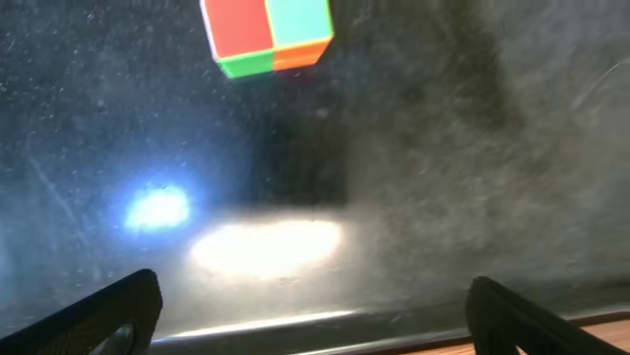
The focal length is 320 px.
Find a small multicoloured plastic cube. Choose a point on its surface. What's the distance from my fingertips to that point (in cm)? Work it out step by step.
Where the fingertips would meet: pixel (314, 279), depth: about 9.9 cm
Small multicoloured plastic cube: pixel (270, 35), depth: about 13.0 cm
Forward = object depth - fingertip depth = 13.0 - 9.9 = 3.1 cm
Right of the fingertips: about -1.8 cm
Down from the fingertips: about -8.9 cm
Distance = sqrt(forward^2 + right^2 + down^2) = sqrt(3.1^2 + (-1.8)^2 + (-8.9)^2) = 9.6 cm
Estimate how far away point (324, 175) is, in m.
0.191
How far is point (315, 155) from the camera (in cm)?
18.9
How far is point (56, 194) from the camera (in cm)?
17.7
